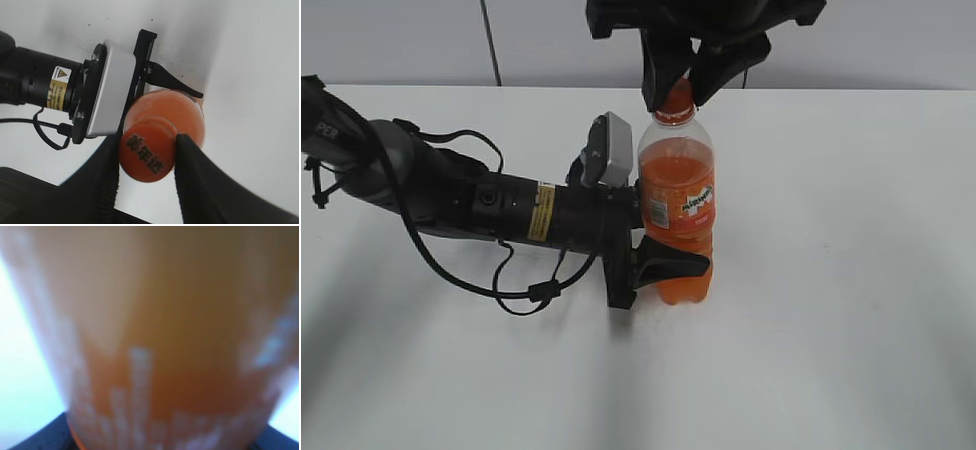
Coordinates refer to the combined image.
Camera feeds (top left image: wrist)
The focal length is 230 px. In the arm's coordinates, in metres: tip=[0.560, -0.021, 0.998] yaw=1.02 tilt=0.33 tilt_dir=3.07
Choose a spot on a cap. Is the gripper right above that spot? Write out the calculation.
Cap: at (147, 155)
Where the gripper would land: (148, 152)
Gap right in the picture ≈ 0.001 m
Gap up in the picture ≈ 0.003 m
Picture right, in the arm's axes = (cos(yaw), sin(yaw)) = (cos(1.02), sin(1.02)) = (0.523, 0.852)
Picture up, in the arm's axes = (-sin(yaw), cos(yaw)) = (-0.852, 0.523)
Move = gap right × picture right + gap up × picture up = 0.001 × (0.523, 0.852) + 0.003 × (-0.852, 0.523) = (-0.002, 0.002) m
Target = tip + move = (0.560, -0.021) + (-0.002, 0.002) = (0.558, -0.019) m
Distance to move = √((-0.002)² + 0.002²) = 0.003 m
Lined up (within 0.02 m)? 0.003 < 0.02, so yes
